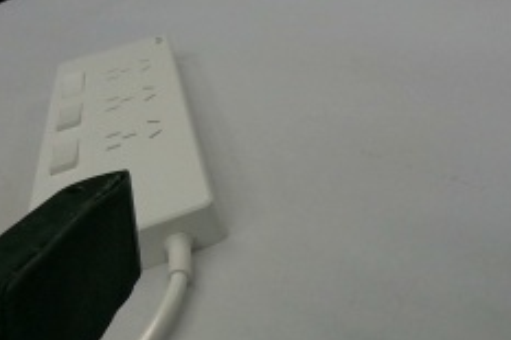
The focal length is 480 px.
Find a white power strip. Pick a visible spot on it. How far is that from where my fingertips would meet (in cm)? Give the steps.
Where the fingertips would meet: pixel (352, 183), depth ≈ 11.2 cm
White power strip: pixel (119, 126), depth ≈ 27.4 cm
Ahead = object depth − fingertip depth = 27.4 − 11.2 = 16.2 cm
Right of the fingertips ≈ -12.2 cm
Down from the fingertips ≈ -2.3 cm
Straight-line distance = √(ahead² + right² + down²) = √(16.2² + (-12.2)² + (-2.3)²) = 20.4 cm
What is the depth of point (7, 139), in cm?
33.2
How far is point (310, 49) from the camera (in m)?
0.370
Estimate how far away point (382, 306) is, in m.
0.186
